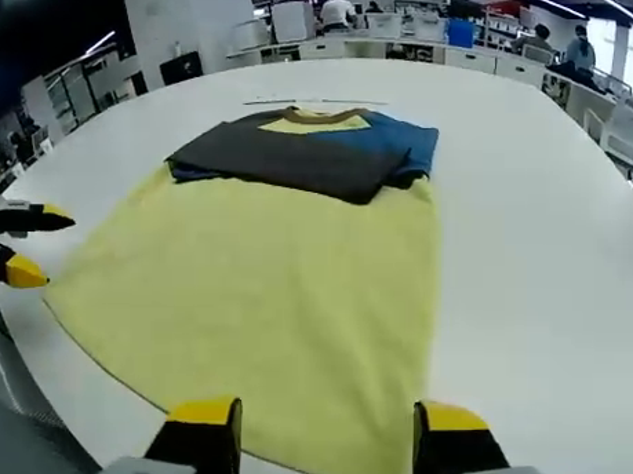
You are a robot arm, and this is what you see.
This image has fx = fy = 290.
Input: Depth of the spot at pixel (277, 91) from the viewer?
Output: About 0.603 m from the camera.
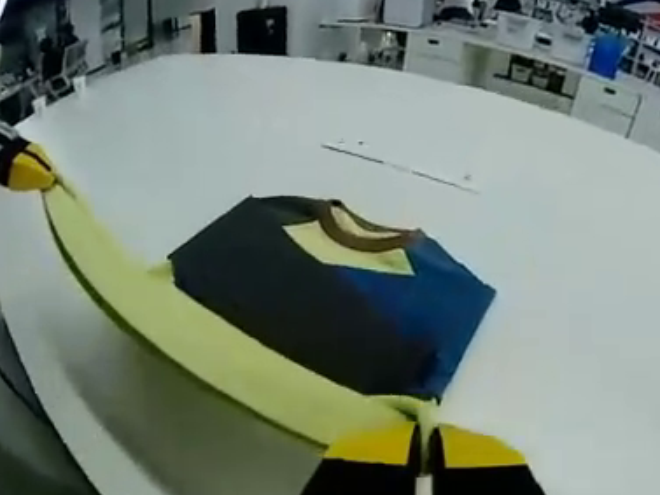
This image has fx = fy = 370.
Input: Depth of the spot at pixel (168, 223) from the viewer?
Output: About 0.474 m from the camera.
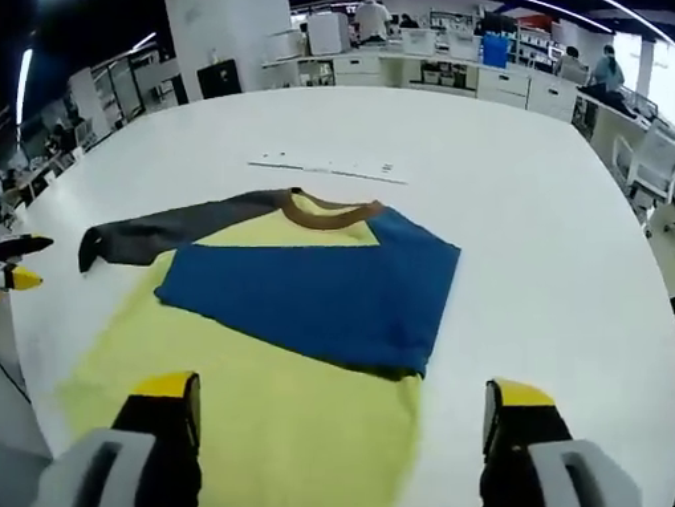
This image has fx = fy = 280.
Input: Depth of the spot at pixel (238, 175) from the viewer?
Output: About 0.456 m from the camera.
